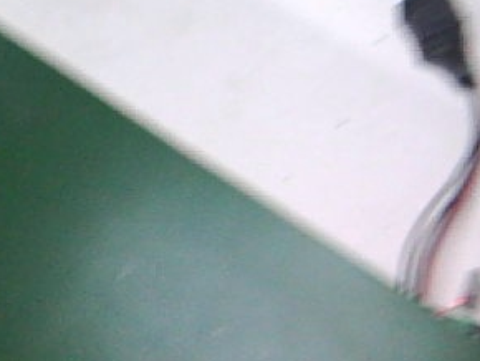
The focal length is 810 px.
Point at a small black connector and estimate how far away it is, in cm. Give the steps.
Location: (427, 14)
Endpoints: (419, 47), (463, 31)
Size in the image = √((463 − 419)² + (47 − 31)²) = 47 px
Real size ≈ 1.6 cm
Depth = focal length × real size ÷ size in the image = 810 × 1.6 ÷ 47 = 27.6 cm
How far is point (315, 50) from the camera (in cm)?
30.7
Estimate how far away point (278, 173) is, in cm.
29.5
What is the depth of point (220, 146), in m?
0.30
